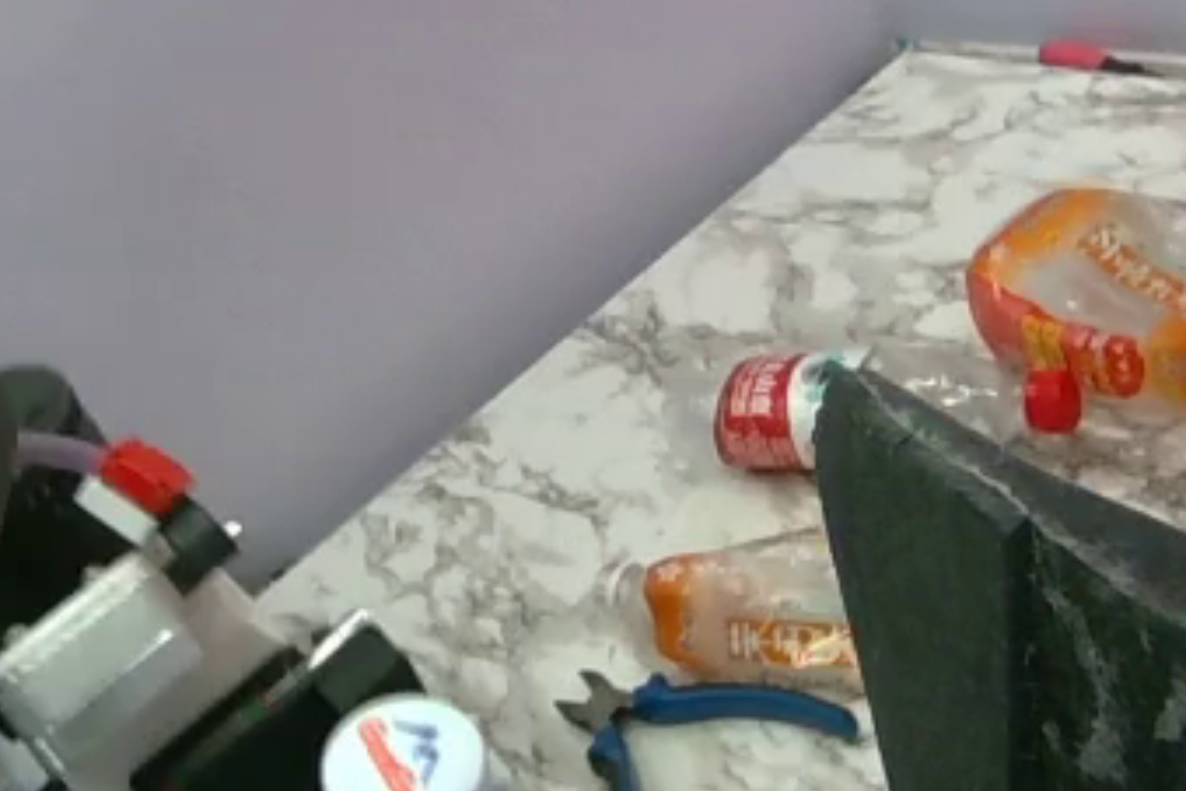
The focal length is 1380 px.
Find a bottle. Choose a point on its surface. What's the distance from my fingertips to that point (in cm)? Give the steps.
Where the fingertips would meet: pixel (408, 407), depth ≈ 14.9 cm
Bottle: pixel (750, 610), depth ≈ 64.8 cm
Ahead = object depth − fingertip depth = 64.8 − 14.9 = 49.9 cm
Right of the fingertips ≈ 14.2 cm
Down from the fingertips ≈ 16.2 cm
Straight-line distance = √(ahead² + right² + down²) = √(49.9² + 14.2² + 16.2²) = 54.4 cm
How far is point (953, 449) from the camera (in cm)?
11.4
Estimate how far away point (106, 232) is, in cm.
87.3
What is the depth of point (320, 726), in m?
0.32
